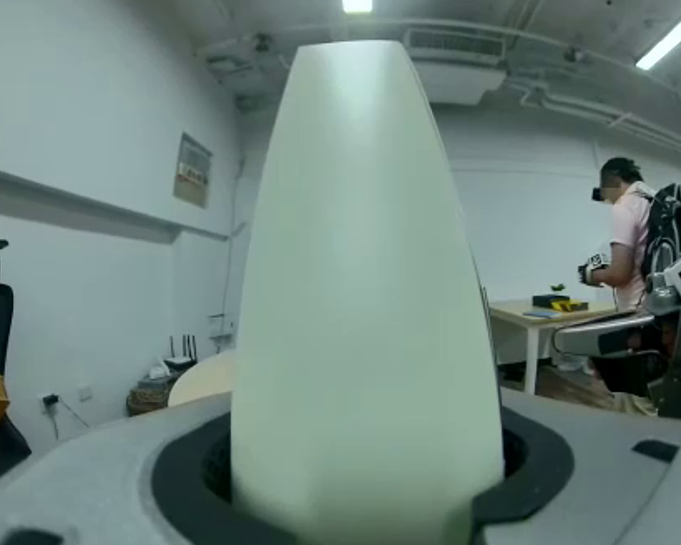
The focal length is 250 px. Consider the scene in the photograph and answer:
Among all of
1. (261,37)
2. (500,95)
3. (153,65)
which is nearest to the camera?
(153,65)

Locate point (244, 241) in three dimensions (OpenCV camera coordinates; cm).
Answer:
(-99.2, -31.2, 251.5)

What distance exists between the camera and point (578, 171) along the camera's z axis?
2.172 metres

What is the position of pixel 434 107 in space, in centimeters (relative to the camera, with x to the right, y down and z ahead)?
(103.3, -183.7, 234.9)

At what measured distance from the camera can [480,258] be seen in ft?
7.515

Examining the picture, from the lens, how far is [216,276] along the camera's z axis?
7.671ft

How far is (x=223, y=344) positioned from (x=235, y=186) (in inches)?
65.26

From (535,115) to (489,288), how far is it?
225.6cm

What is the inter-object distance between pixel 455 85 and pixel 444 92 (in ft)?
0.476

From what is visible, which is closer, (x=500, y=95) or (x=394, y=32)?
(x=394, y=32)

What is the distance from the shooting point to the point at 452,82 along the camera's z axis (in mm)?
1877

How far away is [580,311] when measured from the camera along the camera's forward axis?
52.63 inches

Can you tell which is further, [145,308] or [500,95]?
[500,95]

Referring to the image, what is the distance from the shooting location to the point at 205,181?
207.2 cm

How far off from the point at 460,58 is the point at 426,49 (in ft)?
1.155

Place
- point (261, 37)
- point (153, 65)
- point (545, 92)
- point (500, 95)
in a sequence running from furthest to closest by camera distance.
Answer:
point (500, 95) → point (545, 92) → point (261, 37) → point (153, 65)

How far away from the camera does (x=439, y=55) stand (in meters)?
1.630

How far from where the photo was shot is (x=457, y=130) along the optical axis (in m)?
2.320

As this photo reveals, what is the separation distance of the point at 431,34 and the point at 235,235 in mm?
2641

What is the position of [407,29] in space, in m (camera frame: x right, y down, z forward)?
(0.533, -2.003, 1.498)

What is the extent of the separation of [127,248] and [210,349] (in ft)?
3.967

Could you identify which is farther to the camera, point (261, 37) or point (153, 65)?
point (261, 37)

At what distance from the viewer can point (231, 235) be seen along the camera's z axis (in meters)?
2.531
